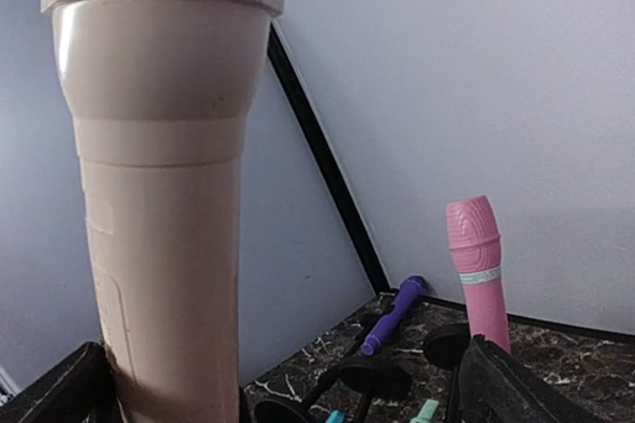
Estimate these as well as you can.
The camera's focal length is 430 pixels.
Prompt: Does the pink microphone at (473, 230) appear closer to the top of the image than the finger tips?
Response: yes

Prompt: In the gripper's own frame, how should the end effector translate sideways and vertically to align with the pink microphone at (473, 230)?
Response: right 14.7 centimetres / down 10.0 centimetres

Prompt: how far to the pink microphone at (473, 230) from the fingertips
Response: 26.3 centimetres

